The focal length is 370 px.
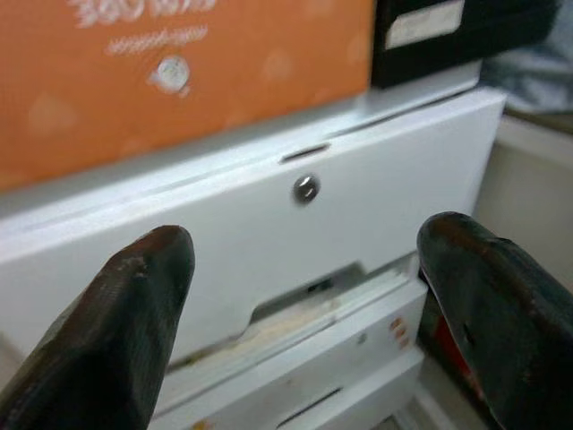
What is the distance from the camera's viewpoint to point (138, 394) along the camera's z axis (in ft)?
0.218

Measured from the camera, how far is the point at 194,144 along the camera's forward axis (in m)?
0.219

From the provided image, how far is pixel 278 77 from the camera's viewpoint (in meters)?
0.208

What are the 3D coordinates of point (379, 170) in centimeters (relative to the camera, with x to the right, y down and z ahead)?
(6.8, -3.4, 27.2)

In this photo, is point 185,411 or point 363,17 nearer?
point 363,17

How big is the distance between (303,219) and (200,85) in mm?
114

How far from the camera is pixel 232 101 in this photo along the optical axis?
0.661 ft

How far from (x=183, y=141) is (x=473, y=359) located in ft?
0.571

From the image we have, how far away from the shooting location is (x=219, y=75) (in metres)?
0.190

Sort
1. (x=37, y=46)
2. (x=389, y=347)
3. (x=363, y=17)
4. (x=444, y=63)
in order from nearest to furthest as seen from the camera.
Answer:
(x=37, y=46) < (x=363, y=17) < (x=444, y=63) < (x=389, y=347)

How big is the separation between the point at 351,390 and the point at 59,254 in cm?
46.8

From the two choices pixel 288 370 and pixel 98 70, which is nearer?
pixel 98 70

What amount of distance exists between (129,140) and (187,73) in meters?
0.045

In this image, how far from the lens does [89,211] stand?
0.675 ft

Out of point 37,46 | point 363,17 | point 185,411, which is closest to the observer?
point 37,46

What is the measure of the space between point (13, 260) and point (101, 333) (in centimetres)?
16.6

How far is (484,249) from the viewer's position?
0.241ft

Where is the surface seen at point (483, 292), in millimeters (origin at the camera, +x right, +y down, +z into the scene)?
(39, 15, 72)

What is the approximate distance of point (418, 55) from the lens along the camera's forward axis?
250mm

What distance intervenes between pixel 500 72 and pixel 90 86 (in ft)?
1.047

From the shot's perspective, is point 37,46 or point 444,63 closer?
point 37,46

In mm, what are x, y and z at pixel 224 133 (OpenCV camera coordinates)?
(-39, -51, 225)

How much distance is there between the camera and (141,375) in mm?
67
